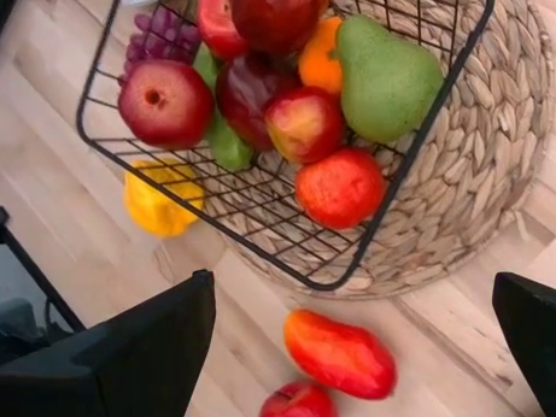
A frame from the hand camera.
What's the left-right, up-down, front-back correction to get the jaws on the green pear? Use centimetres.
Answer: Right by 3.3 cm, up by 5.4 cm and forward by 19.4 cm.
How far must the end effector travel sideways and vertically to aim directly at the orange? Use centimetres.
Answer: Left by 1.2 cm and up by 6.1 cm.
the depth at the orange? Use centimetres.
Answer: 33.4 cm.
